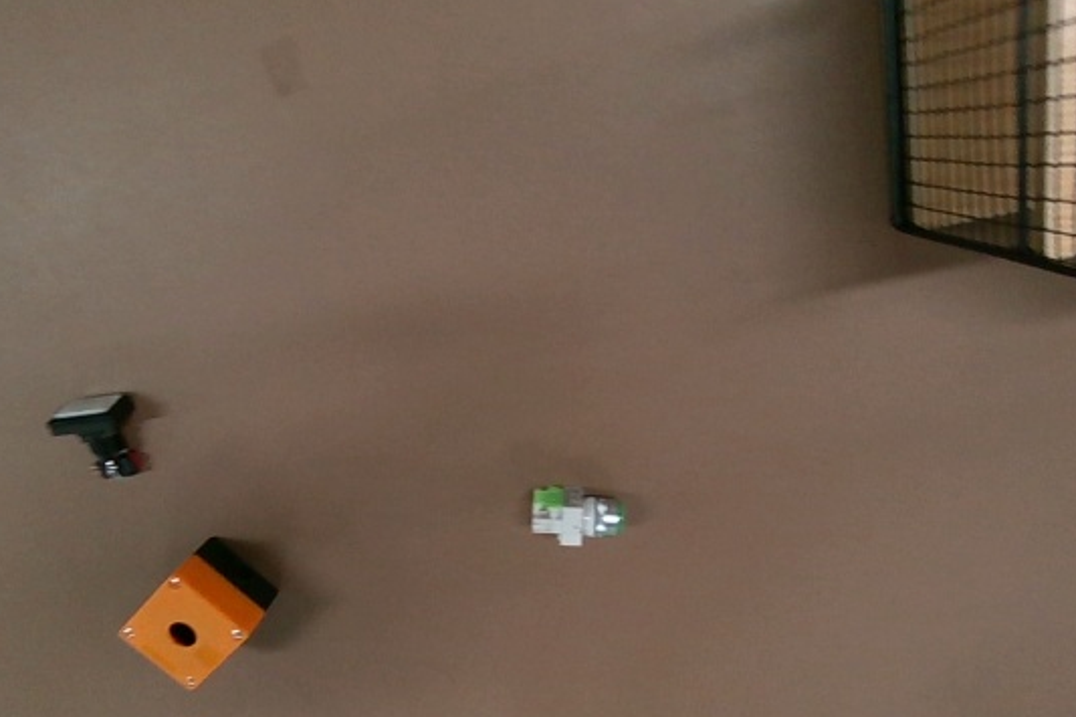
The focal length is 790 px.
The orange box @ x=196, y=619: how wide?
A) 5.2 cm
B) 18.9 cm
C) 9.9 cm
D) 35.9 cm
C
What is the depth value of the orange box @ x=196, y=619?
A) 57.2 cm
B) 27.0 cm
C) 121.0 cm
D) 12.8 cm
A
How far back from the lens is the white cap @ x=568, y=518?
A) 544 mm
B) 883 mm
A
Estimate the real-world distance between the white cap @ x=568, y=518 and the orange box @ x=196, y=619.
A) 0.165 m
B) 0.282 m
B
